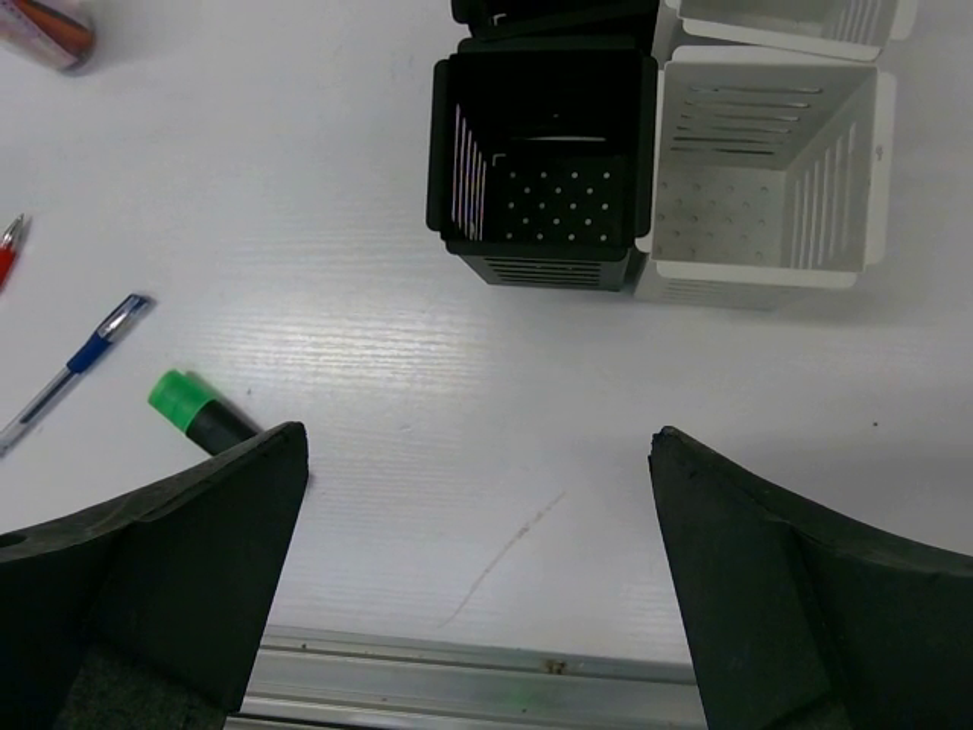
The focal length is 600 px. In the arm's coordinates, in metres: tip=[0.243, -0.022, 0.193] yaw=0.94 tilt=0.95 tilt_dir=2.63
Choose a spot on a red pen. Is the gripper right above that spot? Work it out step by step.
Red pen: at (11, 239)
Spot straight below the gripper: (544, 417)
Error right in the picture ≈ -0.345 m
Error up in the picture ≈ 0.112 m
Picture right, in the arm's axes = (cos(yaw), sin(yaw)) = (cos(0.94), sin(0.94)) = (0.590, 0.808)
Picture up, in the arm's axes = (-sin(yaw), cos(yaw)) = (-0.808, 0.590)
Move = error right × picture right + error up × picture up = -0.345 × (0.590, 0.808) + 0.112 × (-0.808, 0.590) = (-0.294, -0.213) m
Target = tip + move = (0.243, -0.022) + (-0.294, -0.213) = (-0.051, -0.235) m
Length of the move = √((-0.294)² + (-0.213)²) = 0.363 m
Lined up (within 0.02 m)? 0.363 ≥ 0.02, so no
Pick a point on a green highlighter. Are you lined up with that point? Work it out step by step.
Green highlighter: at (184, 399)
Spot straight below the gripper: (544, 417)
Error right in the picture ≈ -0.207 m
Error up in the picture ≈ 0.009 m
Picture right, in the arm's axes = (cos(yaw), sin(yaw)) = (cos(0.94), sin(0.94)) = (0.590, 0.808)
Picture up, in the arm's axes = (-sin(yaw), cos(yaw)) = (-0.808, 0.590)
Move = error right × picture right + error up × picture up = -0.207 × (0.590, 0.808) + 0.009 × (-0.808, 0.590) = (-0.129, -0.162) m
Target = tip + move = (0.243, -0.022) + (-0.129, -0.162) = (0.114, -0.184) m
Length of the move = √((-0.129)² + (-0.162)²) = 0.207 m
Lined up (within 0.02 m)? 0.207 ≥ 0.02, so no
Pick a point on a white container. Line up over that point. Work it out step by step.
White container: at (843, 29)
Spot straight below the gripper: (544, 417)
Error right in the picture ≈ 0.140 m
Error up in the picture ≈ 0.174 m
Picture right, in the arm's axes = (cos(yaw), sin(yaw)) = (cos(0.94), sin(0.94)) = (0.590, 0.808)
Picture up, in the arm's axes = (-sin(yaw), cos(yaw)) = (-0.808, 0.590)
Move = error right × picture right + error up × picture up = 0.140 × (0.590, 0.808) + 0.174 × (-0.808, 0.590) = (-0.058, 0.216) m
Target = tip + move = (0.243, -0.022) + (-0.058, 0.216) = (0.185, 0.194) m
Length of the move = √((-0.058)² + 0.216²) = 0.224 m
Lined up before the move (within 0.02 m)? 0.224 ≥ 0.02, so no
